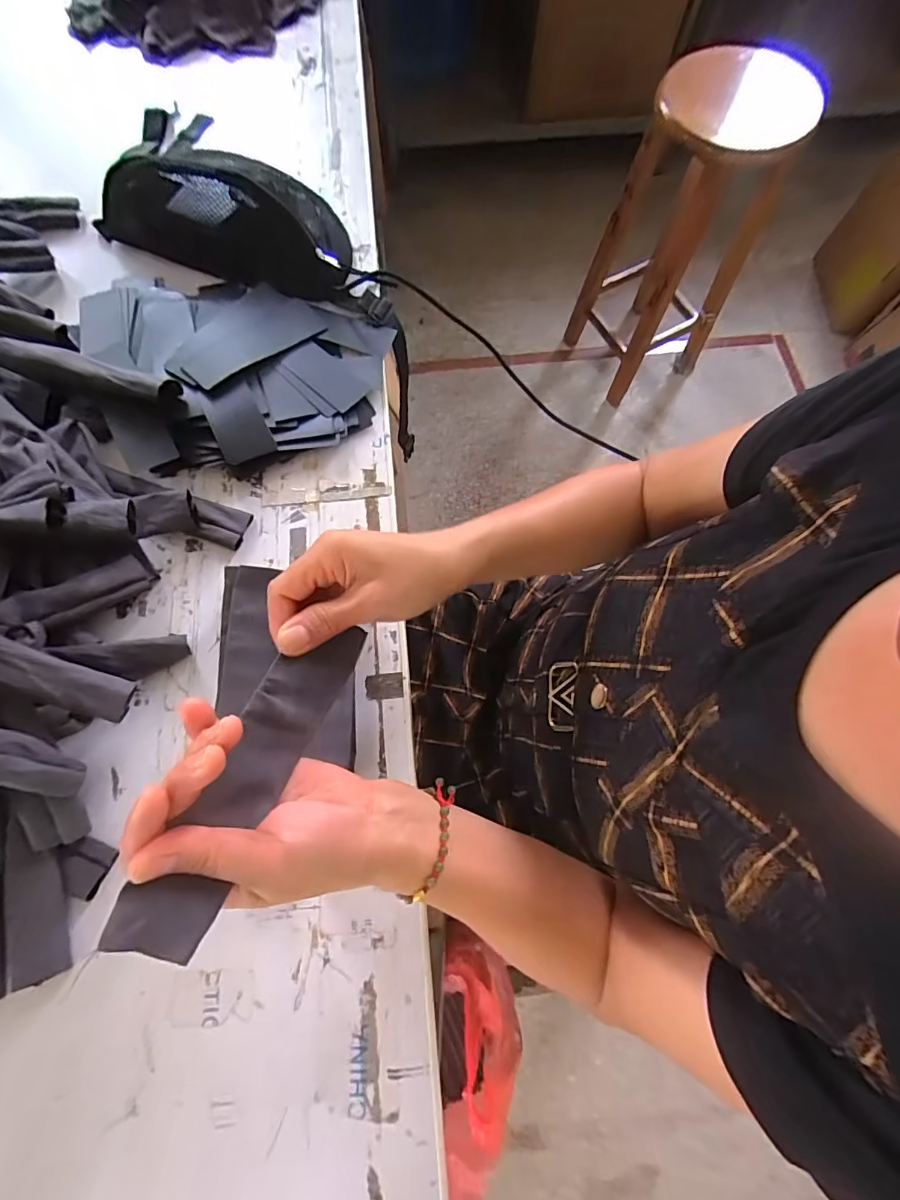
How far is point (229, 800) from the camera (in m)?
0.251
